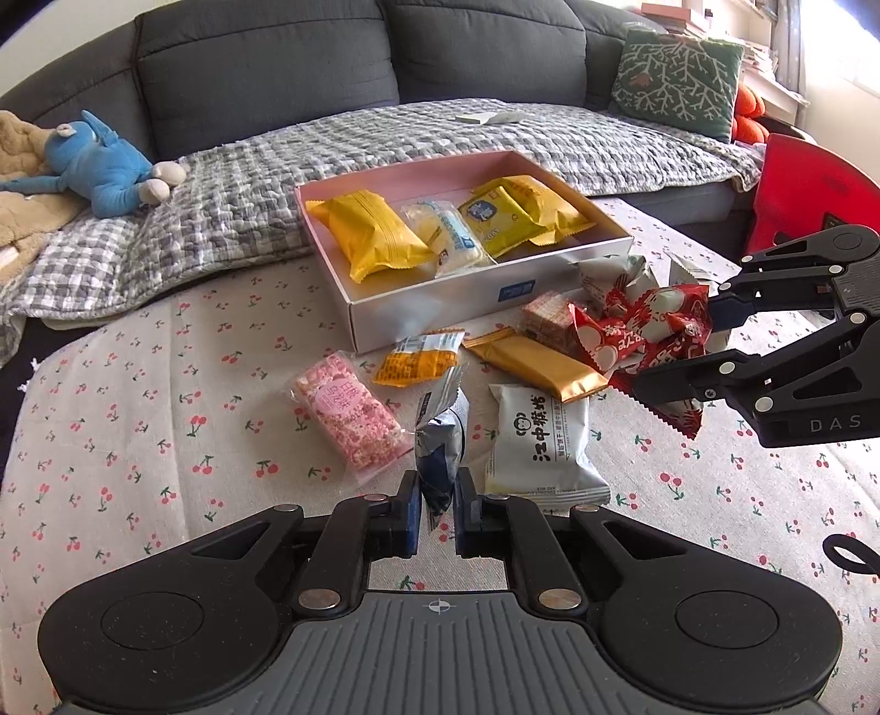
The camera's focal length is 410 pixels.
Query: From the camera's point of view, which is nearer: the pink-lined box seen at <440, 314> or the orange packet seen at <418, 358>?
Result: the orange packet
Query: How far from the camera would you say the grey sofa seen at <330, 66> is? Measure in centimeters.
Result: around 66.8 cm
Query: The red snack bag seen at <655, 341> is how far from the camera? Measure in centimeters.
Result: around 17.0 cm
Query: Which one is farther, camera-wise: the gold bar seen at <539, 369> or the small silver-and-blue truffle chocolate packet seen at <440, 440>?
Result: the gold bar
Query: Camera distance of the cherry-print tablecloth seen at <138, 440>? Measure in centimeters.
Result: around 22.6 cm
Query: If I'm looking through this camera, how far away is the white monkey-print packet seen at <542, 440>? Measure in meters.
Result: around 0.202 m
